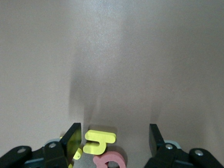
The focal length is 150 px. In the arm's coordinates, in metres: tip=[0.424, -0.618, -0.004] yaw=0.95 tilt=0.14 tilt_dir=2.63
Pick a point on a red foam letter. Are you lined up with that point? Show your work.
Red foam letter: at (109, 161)
Where the gripper would land: (115, 133)
Error right in the picture: about -0.007 m
Error up in the picture: about -0.032 m
Picture right, in the arm's axes = (cos(yaw), sin(yaw)) = (cos(0.95), sin(0.95)) = (0.582, 0.813)
Picture up, in the arm's axes = (-sin(yaw), cos(yaw)) = (-0.813, 0.582)
Move = error right * picture right + error up * picture up = -0.007 * (0.582, 0.813) + (-0.032) * (-0.813, 0.582) = (0.022, -0.024) m
New position = tip + move = (0.424, -0.618) + (0.022, -0.024) = (0.446, -0.642) m
Length of the move = sqrt(0.022^2 + (-0.024)^2) = 0.033 m
Lined up (within 0.02 m)? 0.033 >= 0.02, so no
